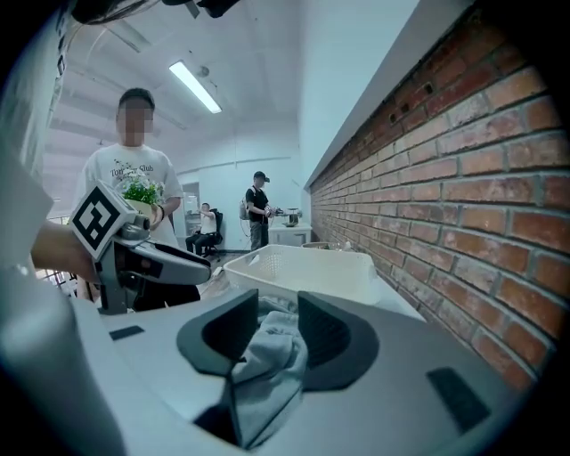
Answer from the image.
Question: How much more depth does pixel column 286, row 121 have than pixel column 375, row 297?
Answer: 2.3 meters

Question: Is pixel column 270, row 345 further away from the camera than pixel column 277, row 241?
Answer: no

Question: From where this photo was taken, how far away is pixel column 247, row 142?
Answer: 2.6 meters

Question: What's the camera's distance to pixel column 279, row 203?
Answer: 2.8 meters

Question: What's the depth of pixel column 282, row 114 in this frame?
Answer: 2.5 meters

